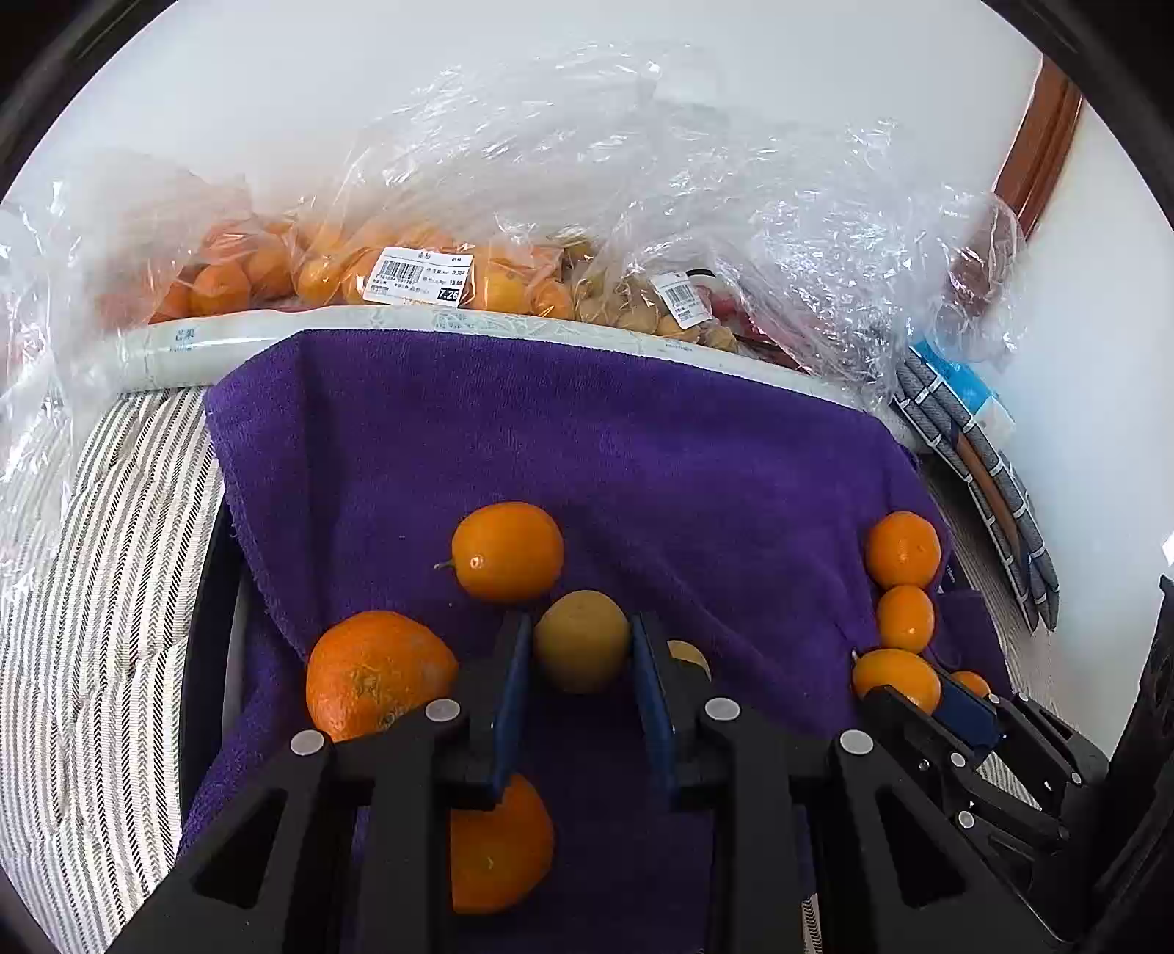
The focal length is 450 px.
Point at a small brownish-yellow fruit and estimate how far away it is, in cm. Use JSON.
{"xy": [581, 642], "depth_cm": 11.1}
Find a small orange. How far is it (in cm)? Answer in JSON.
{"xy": [505, 551], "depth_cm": 12.4}
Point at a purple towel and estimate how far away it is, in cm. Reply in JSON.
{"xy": [587, 440], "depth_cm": 18.8}
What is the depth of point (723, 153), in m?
0.227
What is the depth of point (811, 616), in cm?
16.6
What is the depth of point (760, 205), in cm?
24.2
